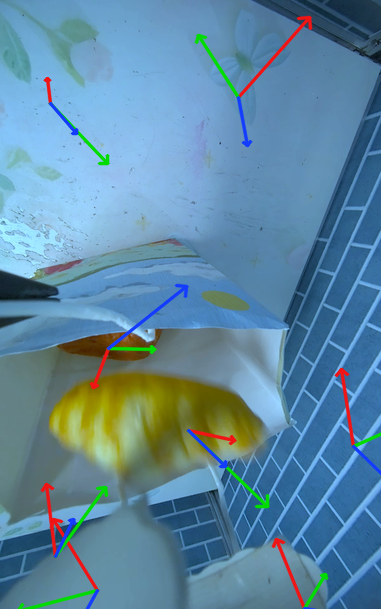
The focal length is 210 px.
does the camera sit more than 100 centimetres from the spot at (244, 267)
no
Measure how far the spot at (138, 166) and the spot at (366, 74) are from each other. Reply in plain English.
The direct distance between the spot at (138, 166) and the spot at (366, 74) works out to 39 centimetres.
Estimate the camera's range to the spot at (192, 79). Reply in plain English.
Relative to the camera, the spot at (192, 79) sits at a depth of 30 centimetres.
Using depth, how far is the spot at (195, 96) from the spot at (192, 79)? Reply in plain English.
The 3D distance between the spot at (195, 96) and the spot at (192, 79) comes to 2 centimetres.
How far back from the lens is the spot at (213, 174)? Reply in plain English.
The camera is separated from the spot at (213, 174) by 35 centimetres.
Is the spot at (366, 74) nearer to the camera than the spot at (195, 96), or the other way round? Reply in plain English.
Out of the spot at (195, 96) and the spot at (366, 74), closest to the camera is the spot at (195, 96).
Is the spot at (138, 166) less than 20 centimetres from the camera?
no
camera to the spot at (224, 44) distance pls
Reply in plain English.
The picture puts the spot at (224, 44) at a depth of 29 centimetres.
